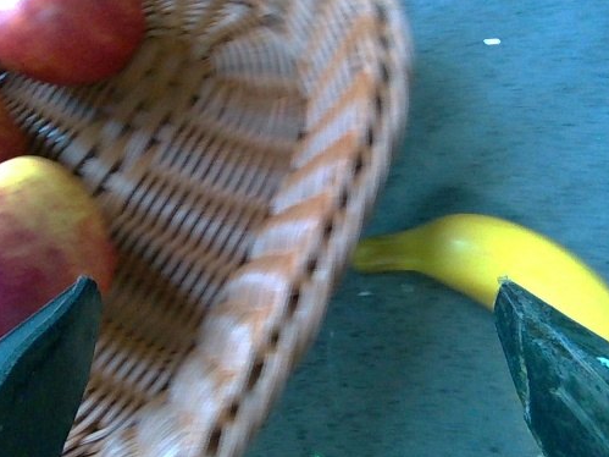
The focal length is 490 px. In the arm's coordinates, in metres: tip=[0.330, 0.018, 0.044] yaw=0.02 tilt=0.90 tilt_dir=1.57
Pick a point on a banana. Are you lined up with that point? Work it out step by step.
Banana: at (493, 260)
Going straight down, the gripper lands at: (268, 324)
Gap right in the picture ≈ 0.096 m
Gap up in the picture ≈ 0.030 m
Picture right, in the arm's axes = (cos(yaw), sin(yaw)) = (cos(0.02), sin(0.02)) = (1.000, 0.020)
Picture up, in the arm's axes = (-sin(yaw), cos(yaw)) = (-0.020, 1.000)
Move = gap right × picture right + gap up × picture up = 0.096 × (1.000, 0.020) + 0.030 × (-0.020, 1.000) = (0.095, 0.032) m
New position = tip + move = (0.330, 0.018) + (0.095, 0.032) = (0.425, 0.050) m
Length of the move = √(0.095² + 0.032²) = 0.100 m
Lined up (within 0.02 m)? 0.100 ≥ 0.02, so no
